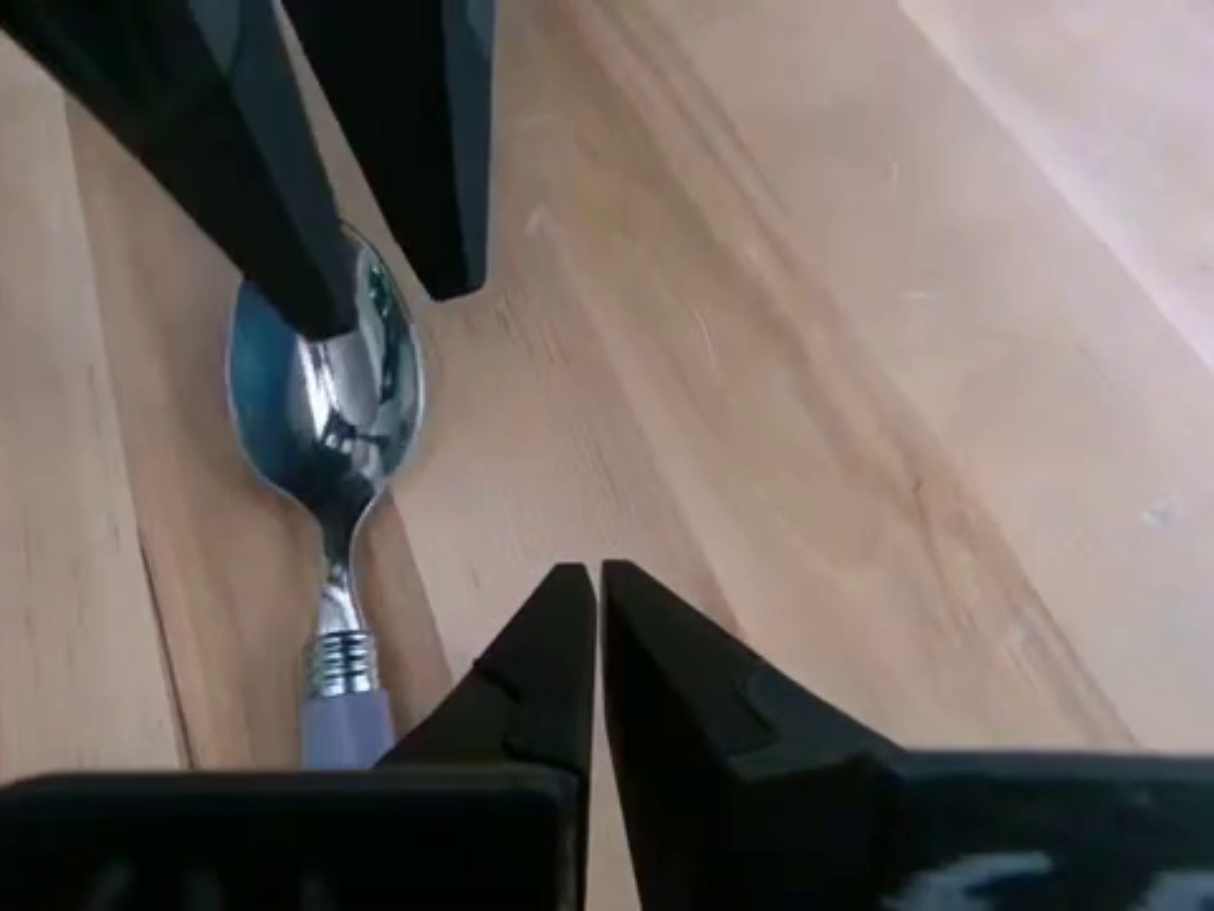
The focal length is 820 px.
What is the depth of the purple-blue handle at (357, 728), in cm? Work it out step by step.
Physical span: about 1.3 cm
Opposite edges: (302, 728), (393, 728)
Span in pixels = 393 - 302 = 91 px
Depth = focal length * physical span / span in pixels = 820 * 1.3 / 91 = 11.7 cm
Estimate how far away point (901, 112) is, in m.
0.16
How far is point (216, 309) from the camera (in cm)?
16.0
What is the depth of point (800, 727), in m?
0.06
